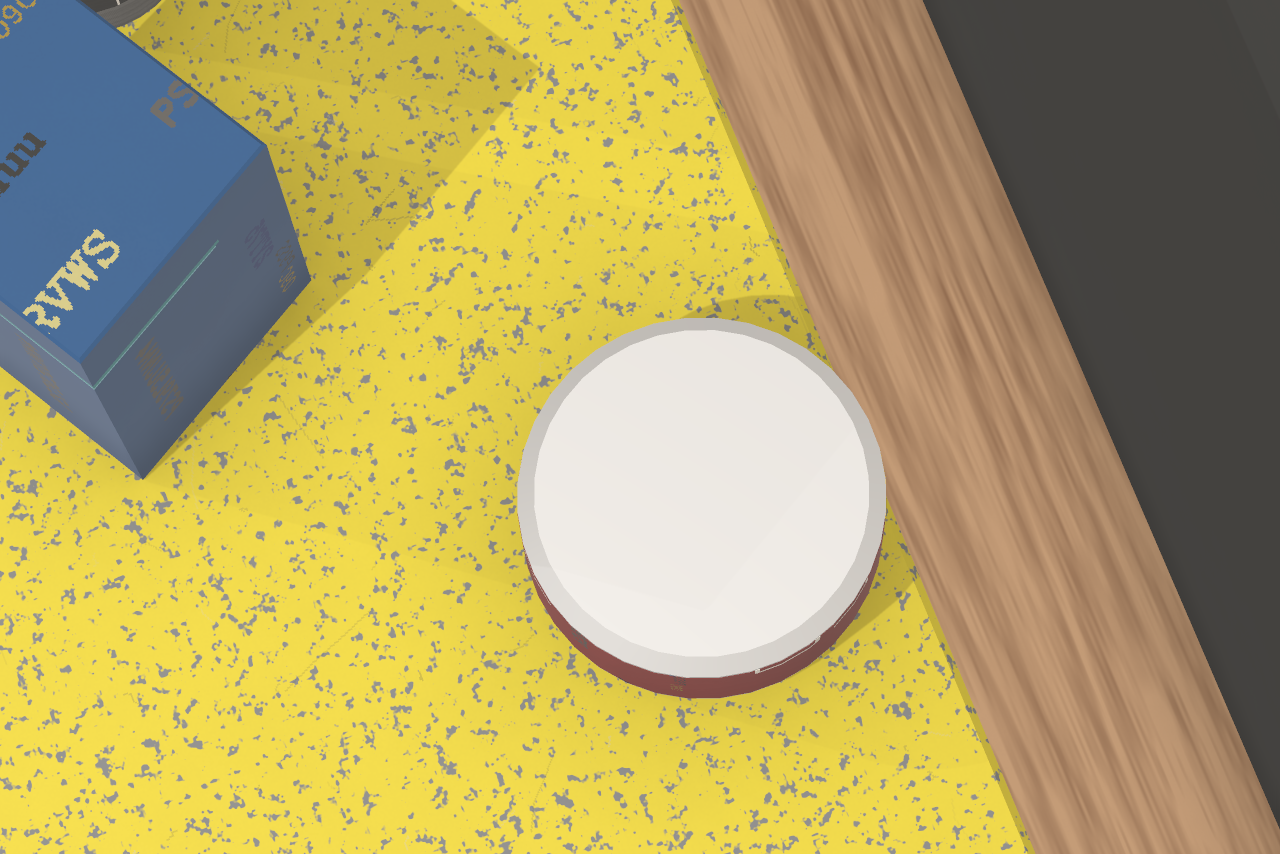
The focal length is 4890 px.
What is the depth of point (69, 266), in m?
1.056
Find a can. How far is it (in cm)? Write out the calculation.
Position in the image: (702, 507)
Edge pixels: (701, 318), (701, 698)
Size in pixels = 698 - 318 = 380 px
Physical size: about 8.8 cm
Distance = focal length * physical size / size in pixels = 4890 * 8.8 / 380 = 113.2 cm
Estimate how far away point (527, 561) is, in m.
1.134
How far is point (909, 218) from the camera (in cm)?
203.5
